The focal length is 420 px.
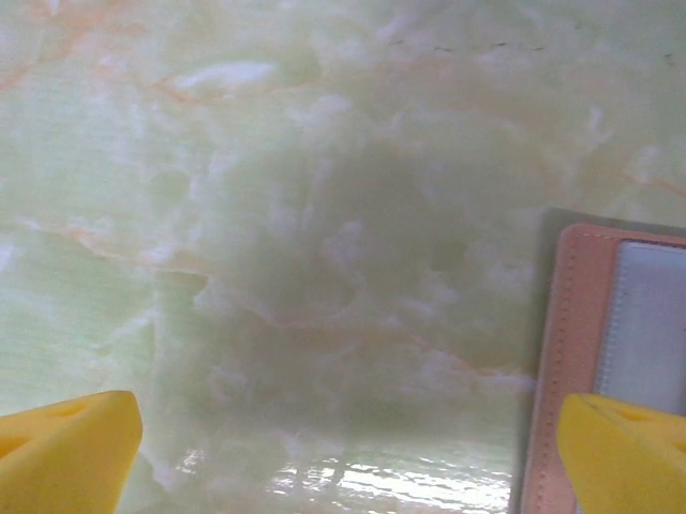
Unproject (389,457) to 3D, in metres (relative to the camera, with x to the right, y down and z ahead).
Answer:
(0.014, 0.059, 0.123)

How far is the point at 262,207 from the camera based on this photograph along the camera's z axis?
125mm

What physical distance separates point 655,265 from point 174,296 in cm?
14.2

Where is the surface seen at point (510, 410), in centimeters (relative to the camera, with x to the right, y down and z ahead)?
(4.9, 4.5, 12.3)

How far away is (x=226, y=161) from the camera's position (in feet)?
0.412

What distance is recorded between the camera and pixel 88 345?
0.125m

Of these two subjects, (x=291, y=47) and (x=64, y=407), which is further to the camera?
(x=291, y=47)

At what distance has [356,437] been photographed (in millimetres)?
123

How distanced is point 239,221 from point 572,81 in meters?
0.109

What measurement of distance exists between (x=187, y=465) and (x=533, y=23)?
168 millimetres

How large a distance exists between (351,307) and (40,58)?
0.121m

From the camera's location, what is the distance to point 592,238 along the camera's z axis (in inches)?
4.90

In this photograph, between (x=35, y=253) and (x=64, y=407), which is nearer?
(x=64, y=407)

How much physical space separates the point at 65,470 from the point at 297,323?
0.066 metres

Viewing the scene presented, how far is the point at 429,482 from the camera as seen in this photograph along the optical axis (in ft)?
0.403

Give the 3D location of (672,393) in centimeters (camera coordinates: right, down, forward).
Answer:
(9.4, 3.9, 11.9)

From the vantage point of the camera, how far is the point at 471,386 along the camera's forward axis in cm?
12.4

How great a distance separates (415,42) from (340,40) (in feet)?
0.074

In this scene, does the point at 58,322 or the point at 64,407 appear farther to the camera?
the point at 58,322

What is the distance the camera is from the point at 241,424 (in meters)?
0.124

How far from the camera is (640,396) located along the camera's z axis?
4.76 inches
